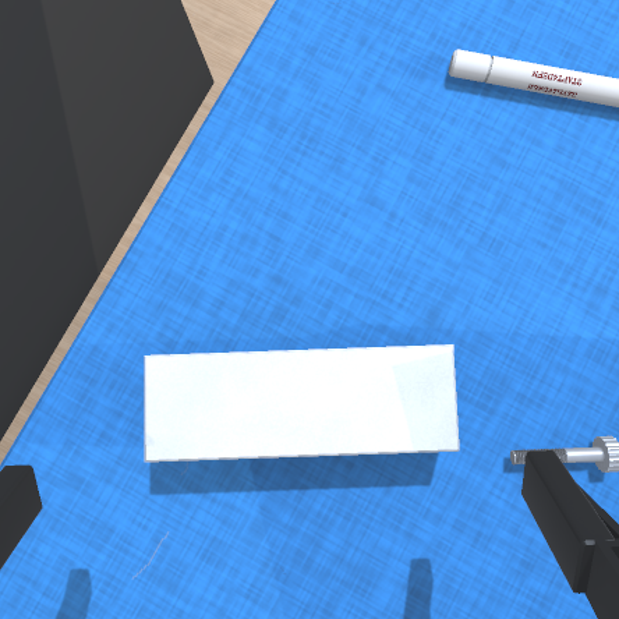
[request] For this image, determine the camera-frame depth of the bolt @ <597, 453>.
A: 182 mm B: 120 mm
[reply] A
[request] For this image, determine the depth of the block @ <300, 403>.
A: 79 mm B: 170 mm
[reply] B
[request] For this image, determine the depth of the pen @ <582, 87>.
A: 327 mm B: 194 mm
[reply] B
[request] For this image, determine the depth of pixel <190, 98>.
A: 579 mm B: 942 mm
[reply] B
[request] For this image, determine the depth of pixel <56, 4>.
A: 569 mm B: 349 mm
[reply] A
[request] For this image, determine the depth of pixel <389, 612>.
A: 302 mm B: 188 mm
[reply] B
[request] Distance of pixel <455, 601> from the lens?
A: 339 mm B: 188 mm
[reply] B
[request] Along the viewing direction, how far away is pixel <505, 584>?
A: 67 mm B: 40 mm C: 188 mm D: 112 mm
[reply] C
